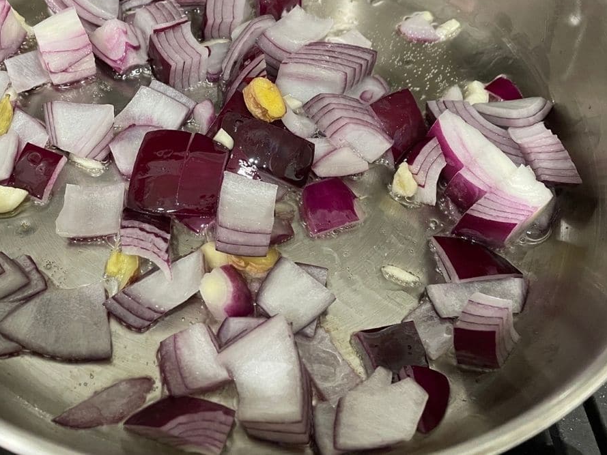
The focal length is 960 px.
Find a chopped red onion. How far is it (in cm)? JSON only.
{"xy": [270, 383], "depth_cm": 29.7}
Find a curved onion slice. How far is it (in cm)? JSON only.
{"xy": [62, 324], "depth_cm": 31.2}
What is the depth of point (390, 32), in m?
0.411
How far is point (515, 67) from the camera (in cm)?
40.0
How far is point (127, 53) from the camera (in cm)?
38.0
